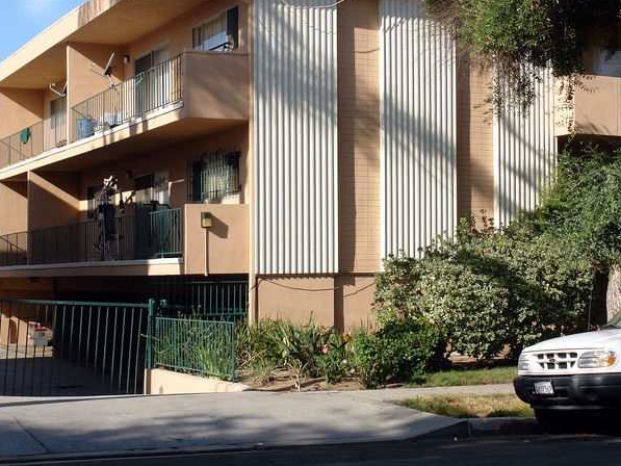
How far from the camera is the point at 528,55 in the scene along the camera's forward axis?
57.8 ft

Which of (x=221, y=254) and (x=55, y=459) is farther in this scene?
(x=221, y=254)

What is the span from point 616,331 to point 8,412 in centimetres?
766

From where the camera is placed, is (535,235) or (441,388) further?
(535,235)

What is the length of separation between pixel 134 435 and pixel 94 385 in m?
9.75

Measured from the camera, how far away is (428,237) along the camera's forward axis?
21.3 meters

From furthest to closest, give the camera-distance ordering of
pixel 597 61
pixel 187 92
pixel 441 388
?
pixel 597 61 > pixel 187 92 > pixel 441 388

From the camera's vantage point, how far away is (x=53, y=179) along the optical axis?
29232mm

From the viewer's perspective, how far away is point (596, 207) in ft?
50.8

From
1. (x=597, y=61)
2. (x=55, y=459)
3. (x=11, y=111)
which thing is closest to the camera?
(x=55, y=459)

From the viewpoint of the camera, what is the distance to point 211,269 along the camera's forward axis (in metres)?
19.4

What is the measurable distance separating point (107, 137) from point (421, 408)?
11739mm

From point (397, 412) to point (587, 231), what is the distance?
429 cm

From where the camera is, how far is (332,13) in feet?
66.6

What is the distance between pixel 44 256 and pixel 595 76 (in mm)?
14888

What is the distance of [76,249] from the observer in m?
26.0

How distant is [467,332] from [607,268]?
9.64ft

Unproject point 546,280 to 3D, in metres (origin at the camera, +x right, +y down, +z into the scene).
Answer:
(4.50, 0.90, 19.51)

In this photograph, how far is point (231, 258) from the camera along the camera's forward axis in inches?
771

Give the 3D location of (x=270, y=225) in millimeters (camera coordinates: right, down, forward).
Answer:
(-759, -151, 19768)

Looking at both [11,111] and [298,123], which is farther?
[11,111]

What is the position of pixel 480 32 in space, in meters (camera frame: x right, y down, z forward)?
(2.75, -3.24, 16.53)

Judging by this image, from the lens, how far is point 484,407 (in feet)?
45.1
